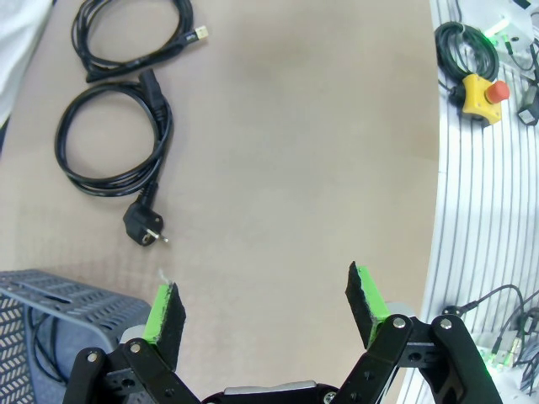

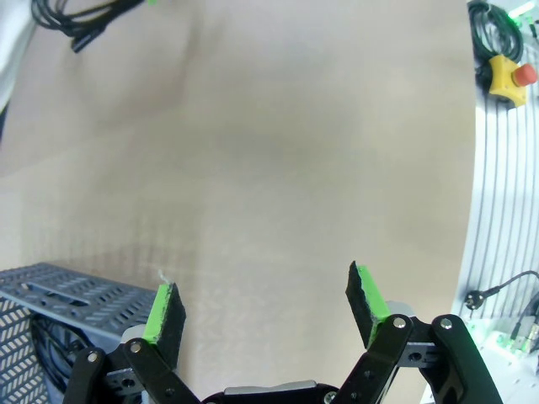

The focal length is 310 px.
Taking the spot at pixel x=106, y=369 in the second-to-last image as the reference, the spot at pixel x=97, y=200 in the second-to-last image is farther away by 0.236 m.
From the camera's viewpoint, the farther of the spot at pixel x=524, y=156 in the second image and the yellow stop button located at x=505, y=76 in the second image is the spot at pixel x=524, y=156 in the second image.
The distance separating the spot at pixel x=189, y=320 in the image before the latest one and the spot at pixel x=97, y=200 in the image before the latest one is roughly 0.176 m.
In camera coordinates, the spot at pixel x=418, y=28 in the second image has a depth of 0.293 m.
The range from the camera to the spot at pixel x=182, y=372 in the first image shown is 0.311 m.
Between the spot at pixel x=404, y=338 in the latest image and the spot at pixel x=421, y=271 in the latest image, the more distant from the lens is the spot at pixel x=421, y=271 in the latest image.
